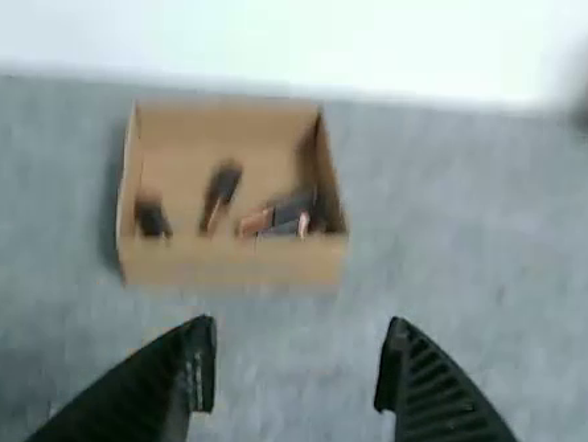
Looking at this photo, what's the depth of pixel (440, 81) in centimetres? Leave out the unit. 60.0
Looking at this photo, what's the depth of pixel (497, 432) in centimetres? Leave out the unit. 9.2
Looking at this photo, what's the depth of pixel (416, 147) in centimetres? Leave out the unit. 52.5
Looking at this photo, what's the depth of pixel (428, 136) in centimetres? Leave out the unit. 53.6
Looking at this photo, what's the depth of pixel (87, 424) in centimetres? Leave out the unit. 9.1
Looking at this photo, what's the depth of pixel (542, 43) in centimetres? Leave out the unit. 57.2
